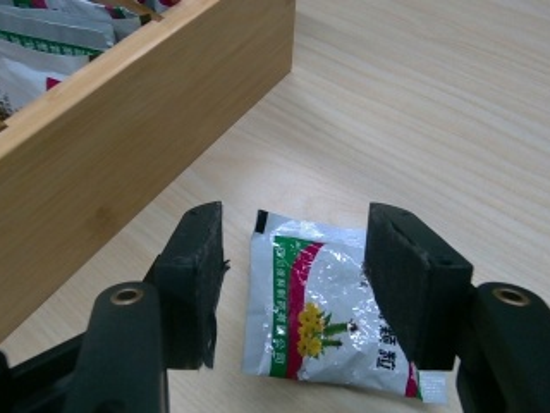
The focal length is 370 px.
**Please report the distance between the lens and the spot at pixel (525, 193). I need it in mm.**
195

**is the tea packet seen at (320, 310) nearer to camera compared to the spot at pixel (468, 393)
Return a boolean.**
false

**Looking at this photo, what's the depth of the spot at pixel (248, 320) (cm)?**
15.2

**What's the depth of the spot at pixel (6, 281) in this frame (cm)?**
13.7

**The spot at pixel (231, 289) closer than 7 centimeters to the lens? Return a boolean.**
false

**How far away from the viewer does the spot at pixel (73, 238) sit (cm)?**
15.4

